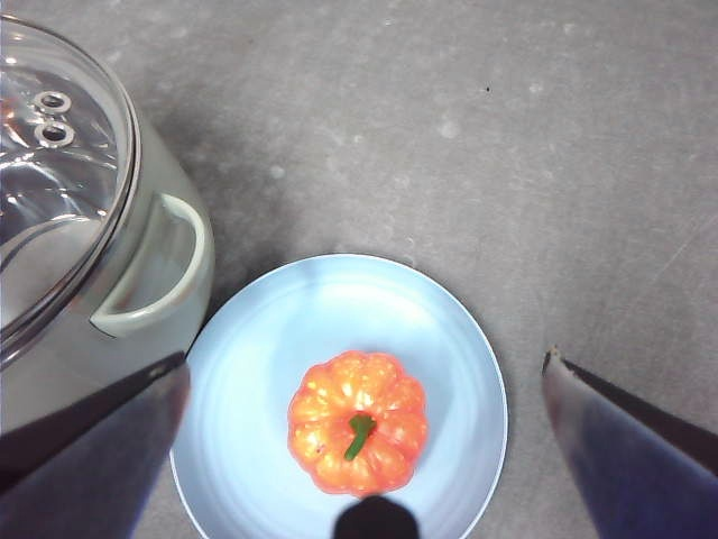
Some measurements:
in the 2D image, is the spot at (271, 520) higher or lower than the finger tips Lower
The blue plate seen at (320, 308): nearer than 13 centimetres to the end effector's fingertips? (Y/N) N
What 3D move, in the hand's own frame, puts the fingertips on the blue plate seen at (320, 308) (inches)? Left 1.3 inches, down 3.1 inches, forward 7.9 inches
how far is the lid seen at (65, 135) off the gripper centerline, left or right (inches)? Left 7.4 inches
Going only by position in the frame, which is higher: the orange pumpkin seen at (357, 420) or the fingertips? The fingertips
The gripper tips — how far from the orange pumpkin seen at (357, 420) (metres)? 0.138 metres
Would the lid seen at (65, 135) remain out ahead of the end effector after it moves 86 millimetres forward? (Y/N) Y
